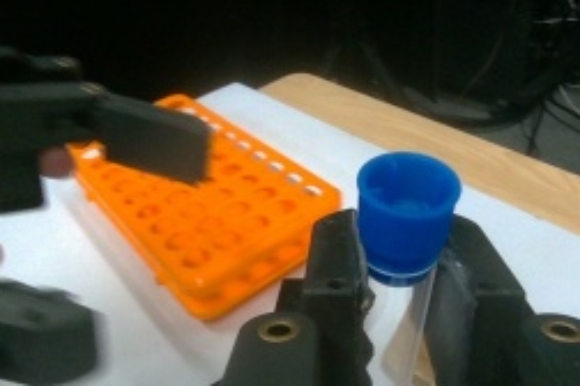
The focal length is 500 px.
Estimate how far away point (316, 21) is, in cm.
158.2
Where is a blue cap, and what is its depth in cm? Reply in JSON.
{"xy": [408, 187], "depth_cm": 7.4}
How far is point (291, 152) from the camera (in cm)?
47.9
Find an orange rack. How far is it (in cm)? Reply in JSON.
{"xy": [215, 233], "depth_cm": 32.5}
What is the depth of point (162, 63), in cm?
121.1
